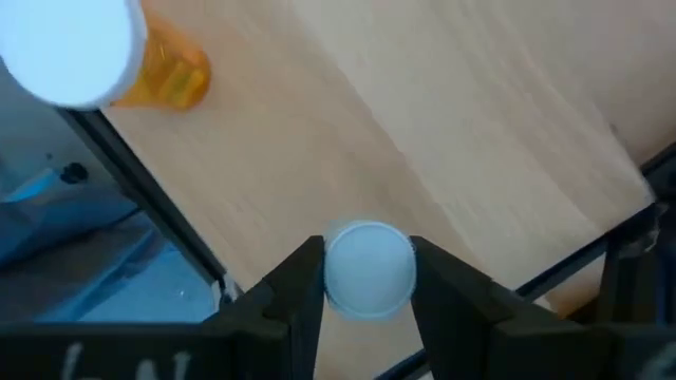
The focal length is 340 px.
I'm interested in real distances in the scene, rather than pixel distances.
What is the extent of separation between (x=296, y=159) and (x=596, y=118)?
0.464 ft

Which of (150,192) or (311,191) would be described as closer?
(311,191)

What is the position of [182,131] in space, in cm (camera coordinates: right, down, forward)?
(-7.8, -2.9, 17.0)

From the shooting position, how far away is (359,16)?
15.6 centimetres

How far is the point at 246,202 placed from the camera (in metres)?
0.174

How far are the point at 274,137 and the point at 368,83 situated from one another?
0.052m

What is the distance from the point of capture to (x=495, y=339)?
2.27 inches

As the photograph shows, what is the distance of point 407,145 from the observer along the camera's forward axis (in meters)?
0.165

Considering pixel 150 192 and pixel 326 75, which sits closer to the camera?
pixel 326 75

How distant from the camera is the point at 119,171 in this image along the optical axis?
203 millimetres

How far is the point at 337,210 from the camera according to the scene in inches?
6.78

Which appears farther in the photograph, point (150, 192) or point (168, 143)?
point (150, 192)

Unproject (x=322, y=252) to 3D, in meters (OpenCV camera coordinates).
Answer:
(-0.004, 0.016, 0.089)

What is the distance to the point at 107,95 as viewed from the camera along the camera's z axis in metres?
0.103

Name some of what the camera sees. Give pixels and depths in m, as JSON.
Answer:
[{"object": "black frame rail", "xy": [158, 206], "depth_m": 0.202}, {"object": "white-capped bottle", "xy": [368, 268], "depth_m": 0.090}, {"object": "white cap", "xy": [74, 48], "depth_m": 0.102}]

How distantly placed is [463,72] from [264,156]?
0.102 metres

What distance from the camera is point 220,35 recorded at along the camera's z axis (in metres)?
0.161

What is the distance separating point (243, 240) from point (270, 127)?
6.0 centimetres
